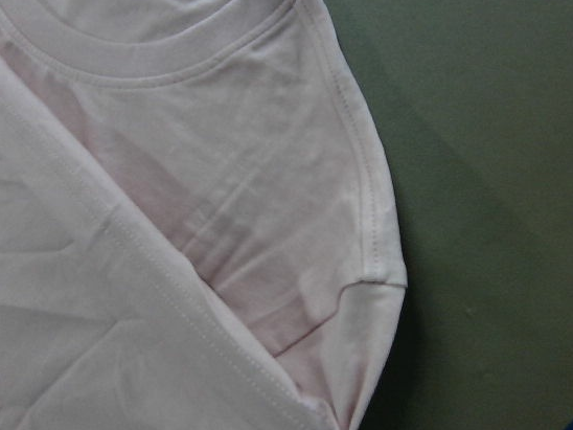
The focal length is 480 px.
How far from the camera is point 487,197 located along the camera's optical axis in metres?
0.191

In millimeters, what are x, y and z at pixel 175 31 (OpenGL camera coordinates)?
(-49, 81, -214)

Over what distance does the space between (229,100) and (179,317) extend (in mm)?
93

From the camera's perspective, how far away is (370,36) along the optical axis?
202 mm

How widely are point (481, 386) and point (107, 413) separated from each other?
15.4cm

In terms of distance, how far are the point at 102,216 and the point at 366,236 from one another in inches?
4.44

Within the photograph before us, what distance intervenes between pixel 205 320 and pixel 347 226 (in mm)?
68

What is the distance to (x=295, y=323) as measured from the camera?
0.199m

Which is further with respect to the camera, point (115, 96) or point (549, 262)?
point (115, 96)

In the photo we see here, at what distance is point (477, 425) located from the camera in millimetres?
187

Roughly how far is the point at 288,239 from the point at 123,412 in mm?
101

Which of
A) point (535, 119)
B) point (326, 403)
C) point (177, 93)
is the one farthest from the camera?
point (177, 93)

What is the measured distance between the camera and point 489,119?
0.193 meters

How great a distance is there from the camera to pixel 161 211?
0.692 feet

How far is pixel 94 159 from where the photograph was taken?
21.6 cm

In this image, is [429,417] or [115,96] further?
[115,96]

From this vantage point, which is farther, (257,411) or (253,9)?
(253,9)

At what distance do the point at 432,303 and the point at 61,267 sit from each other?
0.523 feet

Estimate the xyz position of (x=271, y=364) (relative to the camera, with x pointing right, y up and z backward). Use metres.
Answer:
(-0.006, -0.055, -0.180)

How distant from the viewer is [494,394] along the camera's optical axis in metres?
0.187

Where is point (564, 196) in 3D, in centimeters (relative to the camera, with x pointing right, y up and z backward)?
(10.9, 0.7, -18.7)

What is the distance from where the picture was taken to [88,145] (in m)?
0.218

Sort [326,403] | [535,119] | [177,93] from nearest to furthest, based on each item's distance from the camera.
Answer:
1. [326,403]
2. [535,119]
3. [177,93]
